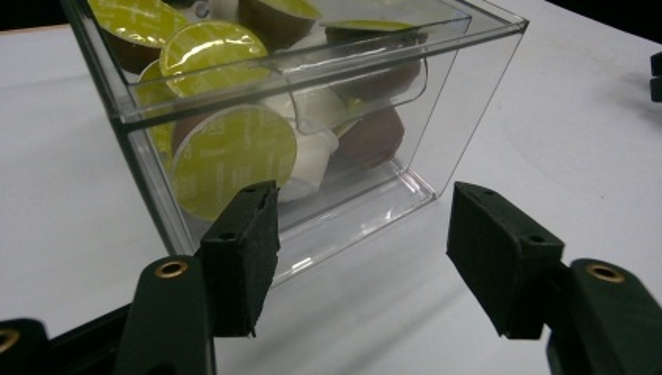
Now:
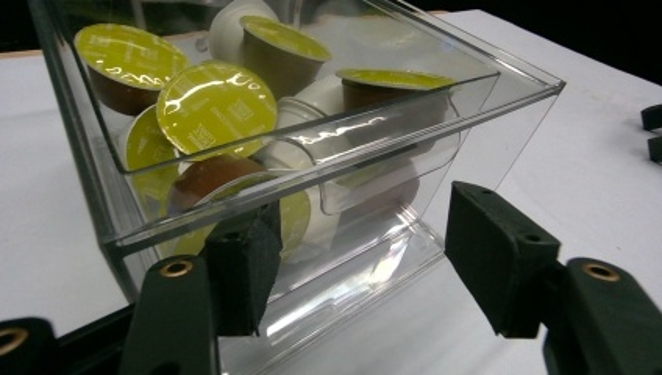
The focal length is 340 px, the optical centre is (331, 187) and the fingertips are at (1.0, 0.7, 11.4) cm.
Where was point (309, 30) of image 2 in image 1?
out of view
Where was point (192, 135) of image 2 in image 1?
[193, 86]
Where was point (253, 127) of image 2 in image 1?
[247, 77]
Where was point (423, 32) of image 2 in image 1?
out of view
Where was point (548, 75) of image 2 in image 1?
[513, 15]
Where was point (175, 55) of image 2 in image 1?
[177, 18]
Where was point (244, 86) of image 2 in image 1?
[238, 40]
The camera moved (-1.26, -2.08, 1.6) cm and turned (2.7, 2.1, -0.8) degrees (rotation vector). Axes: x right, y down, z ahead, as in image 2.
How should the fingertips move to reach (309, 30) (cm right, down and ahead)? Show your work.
Match in image 1: out of view, so can't triangulate
Depth by eye: about 23.2 cm
Right of the camera = (x - centre x) * depth / focal length = (309 - 331) * 23.2 / 340 = -1.5 cm
Down from the camera = (y - centre y) * depth / focal length = (30 - 187) * 23.2 / 340 = -10.7 cm
From the fingertips = (right, down, depth) - fingertips = (-1.5, -10.7, 23.2) - (1.0, 0.7, 11.4) = (-2.5, -11.4, 11.8) cm
Between the fingers? no
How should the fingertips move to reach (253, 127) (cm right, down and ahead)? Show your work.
Match in image 1: (247, 77)
Lens distortion: small
Corrected for the turn = (247, 77) rotated by (-2.7, -2.1, 0.8) degrees = (236, 92)
Shift in y = 92 - 127 = -35 px
Pixels from centre = 92 - 187 = -95 px
Depth = (focal length * move down - pixels from centre * move ahead) / shift = (340 * (-2.08) - (-95) * 1.6) / (-35) = (-707.2 - (-152)) / (-35) = -555.2 / (-35) = 15.9 cm
Right of the camera = (x - centre x) * depth / focal length = (253 - 331) * 15.9 / 340 = -3.6 cm
Down from the camera = (y - centre y) * depth / focal length = (127 - 187) * 15.9 / 340 = -2.8 cm
From the fingertips = (right, down, depth) - fingertips = (-3.6, -2.8, 15.9) - (1.0, 0.7, 11.4) = (-4.6, -3.5, 4.5) cm
Between the fingers? no
